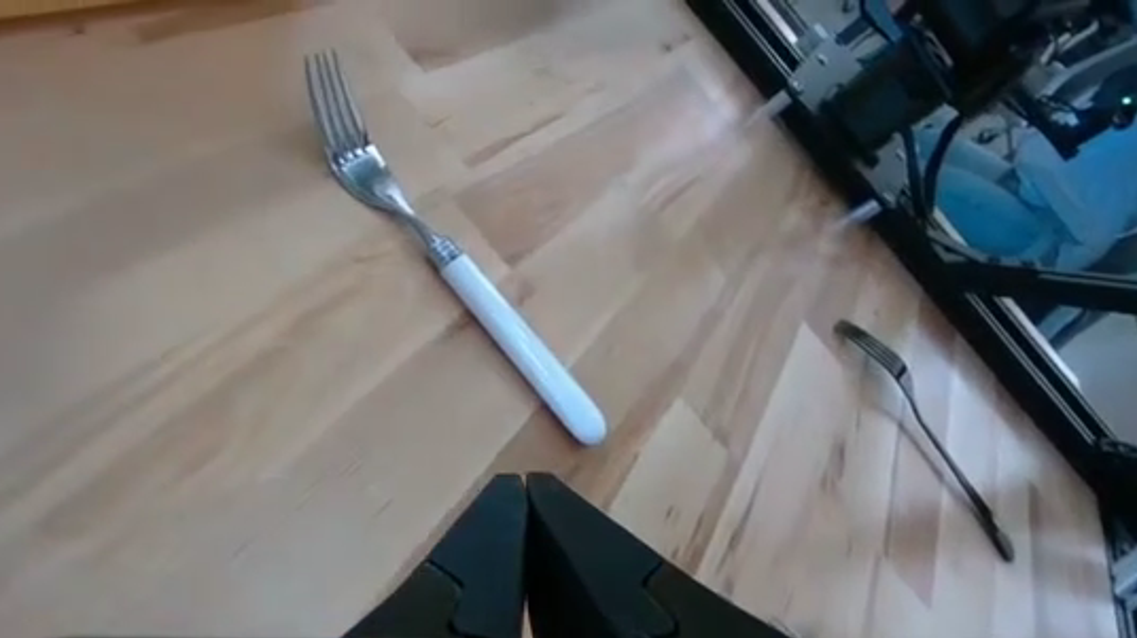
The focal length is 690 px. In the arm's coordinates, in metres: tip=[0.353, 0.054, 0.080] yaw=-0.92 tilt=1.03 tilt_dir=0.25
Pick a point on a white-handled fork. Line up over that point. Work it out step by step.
White-handled fork: pixel (463, 287)
Where the gripper would land: (315, 625)
Error right in the picture: about 0.038 m
Error up in the picture: about 0.122 m
Picture right, in the arm's axes = (cos(yaw), sin(yaw)) = (cos(-0.92), sin(-0.92)) = (0.606, -0.796)
Picture up, in the arm's axes = (-sin(yaw), cos(yaw)) = (0.796, 0.606)
Move = error right * picture right + error up * picture up = 0.038 * (0.606, -0.796) + 0.122 * (0.796, 0.606) = (0.120, 0.044) m
Target = tip + move = (0.353, 0.054) + (0.120, 0.044) = (0.473, 0.098) m
Length of the move = sqrt(0.120^2 + 0.044^2) = 0.128 m
Lined up before moving (within 0.02 m)? 0.128 >= 0.02, so no
